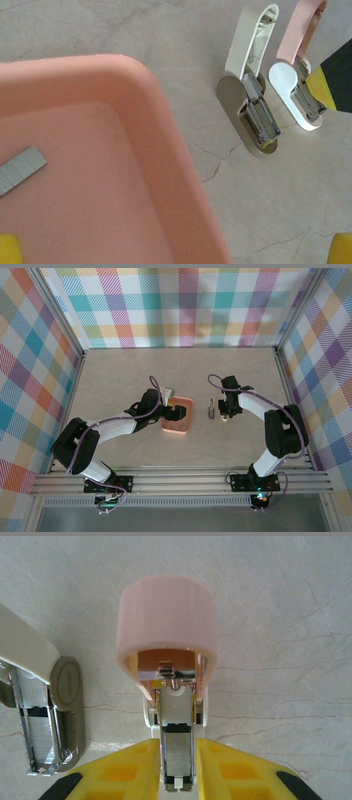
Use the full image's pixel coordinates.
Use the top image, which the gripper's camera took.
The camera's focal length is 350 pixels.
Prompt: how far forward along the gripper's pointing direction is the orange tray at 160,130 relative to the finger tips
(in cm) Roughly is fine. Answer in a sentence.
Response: Depth-wise, along the approach, the orange tray at 160,130 lies in front of the fingers by 10 centimeters.

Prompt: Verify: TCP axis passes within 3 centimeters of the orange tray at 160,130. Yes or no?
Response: yes

